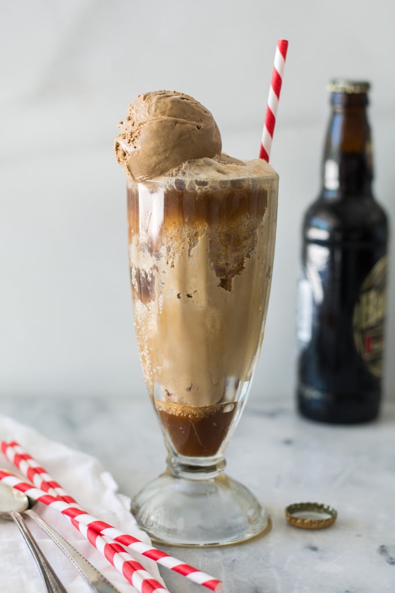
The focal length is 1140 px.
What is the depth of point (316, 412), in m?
0.831
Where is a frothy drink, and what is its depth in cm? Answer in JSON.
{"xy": [196, 308], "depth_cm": 61.5}
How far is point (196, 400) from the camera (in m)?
0.634
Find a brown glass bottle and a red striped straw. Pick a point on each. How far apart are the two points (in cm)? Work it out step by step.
Brown glass bottle: pixel (342, 275), depth ~ 80.3 cm
Red striped straw: pixel (273, 98), depth ~ 63.1 cm
Difference in the image plane ~ 11.2 cm
Depth difference = 80.3 - 63.1 = 17.2 cm
Distance = sqrt(difference in the image plane**2 + depth difference**2) = sqrt(11.2**2 + 17.2**2) = 20.5 cm
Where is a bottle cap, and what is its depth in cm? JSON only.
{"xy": [310, 515], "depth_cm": 66.9}
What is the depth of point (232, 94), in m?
0.834
